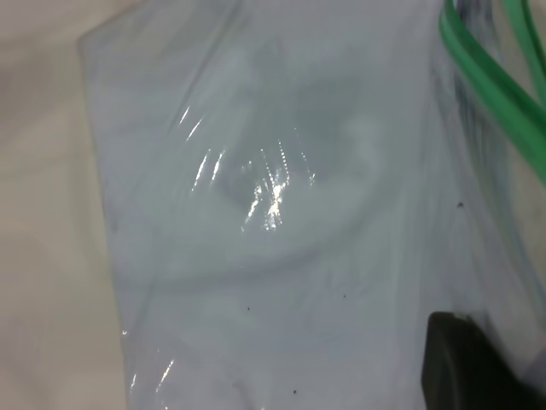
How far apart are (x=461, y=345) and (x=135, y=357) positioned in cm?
17.4

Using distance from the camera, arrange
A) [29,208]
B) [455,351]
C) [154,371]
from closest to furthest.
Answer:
[455,351], [154,371], [29,208]

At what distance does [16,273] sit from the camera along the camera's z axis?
285 millimetres

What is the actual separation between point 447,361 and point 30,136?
0.943 ft

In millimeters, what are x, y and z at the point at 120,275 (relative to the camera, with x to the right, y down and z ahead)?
(-73, 33, 259)

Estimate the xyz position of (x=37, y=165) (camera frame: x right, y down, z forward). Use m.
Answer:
(-0.135, -0.026, 0.305)

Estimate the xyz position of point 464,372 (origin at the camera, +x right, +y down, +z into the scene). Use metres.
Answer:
(0.036, 0.030, 0.097)

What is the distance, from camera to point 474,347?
0.342ft

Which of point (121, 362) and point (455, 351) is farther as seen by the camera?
point (121, 362)

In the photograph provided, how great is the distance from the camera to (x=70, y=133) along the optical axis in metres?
0.303

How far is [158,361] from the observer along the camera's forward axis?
9.33 inches

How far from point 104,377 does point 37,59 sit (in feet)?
0.687

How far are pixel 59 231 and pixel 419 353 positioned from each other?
19.9cm

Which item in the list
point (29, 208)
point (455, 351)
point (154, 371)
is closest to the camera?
point (455, 351)

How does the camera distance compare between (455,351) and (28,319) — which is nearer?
(455,351)

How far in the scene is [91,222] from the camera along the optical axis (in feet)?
0.905

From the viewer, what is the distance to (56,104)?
12.39 inches

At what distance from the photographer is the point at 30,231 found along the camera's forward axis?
0.955 ft

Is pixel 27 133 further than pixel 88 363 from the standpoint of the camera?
Yes

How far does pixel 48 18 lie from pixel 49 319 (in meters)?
0.199

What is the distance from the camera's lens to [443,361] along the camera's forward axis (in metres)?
0.105

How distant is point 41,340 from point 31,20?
0.214 m

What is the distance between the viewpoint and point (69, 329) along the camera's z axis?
0.259 metres
